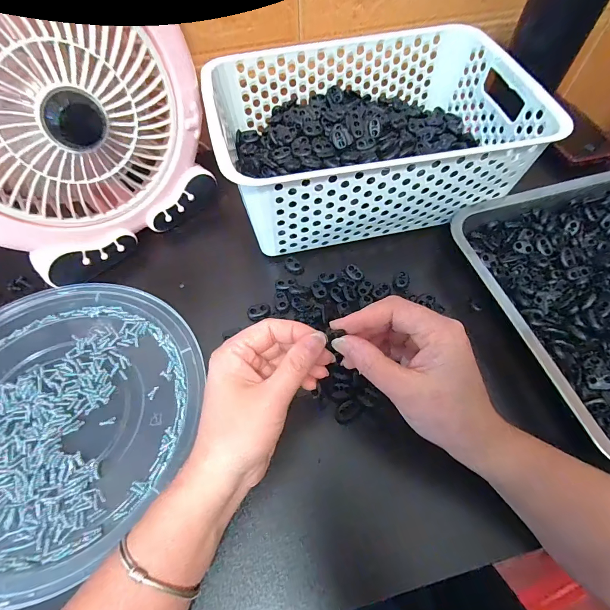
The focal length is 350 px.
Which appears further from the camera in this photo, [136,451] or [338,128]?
[338,128]

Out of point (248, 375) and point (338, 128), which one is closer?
point (248, 375)

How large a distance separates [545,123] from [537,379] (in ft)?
0.80

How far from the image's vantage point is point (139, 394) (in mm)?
298

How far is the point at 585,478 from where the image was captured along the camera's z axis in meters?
0.23

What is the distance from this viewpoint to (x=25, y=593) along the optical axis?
0.23m

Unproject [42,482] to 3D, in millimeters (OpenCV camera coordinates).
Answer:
(-197, 133, 262)

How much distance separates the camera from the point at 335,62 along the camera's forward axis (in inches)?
16.42

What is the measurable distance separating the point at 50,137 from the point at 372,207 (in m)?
0.28

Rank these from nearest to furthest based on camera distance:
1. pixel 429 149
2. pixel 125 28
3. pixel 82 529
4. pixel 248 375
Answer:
pixel 248 375, pixel 82 529, pixel 125 28, pixel 429 149

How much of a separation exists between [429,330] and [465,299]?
168 mm

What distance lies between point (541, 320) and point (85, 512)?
1.316 ft

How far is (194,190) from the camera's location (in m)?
0.40

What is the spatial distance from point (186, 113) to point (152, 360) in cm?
25.0

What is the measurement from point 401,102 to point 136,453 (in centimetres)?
49.5

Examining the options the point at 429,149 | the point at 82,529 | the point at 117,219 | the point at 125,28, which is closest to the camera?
the point at 82,529

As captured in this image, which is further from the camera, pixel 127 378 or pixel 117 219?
pixel 117 219

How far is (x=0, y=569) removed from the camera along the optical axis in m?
0.23

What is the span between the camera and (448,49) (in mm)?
428

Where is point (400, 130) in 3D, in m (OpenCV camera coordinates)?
(0.110, -0.203, 0.404)

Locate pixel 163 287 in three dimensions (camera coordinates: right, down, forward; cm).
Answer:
(-16.5, -2.1, 40.8)

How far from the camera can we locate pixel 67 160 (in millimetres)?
301

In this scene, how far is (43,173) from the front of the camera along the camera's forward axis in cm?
29.1
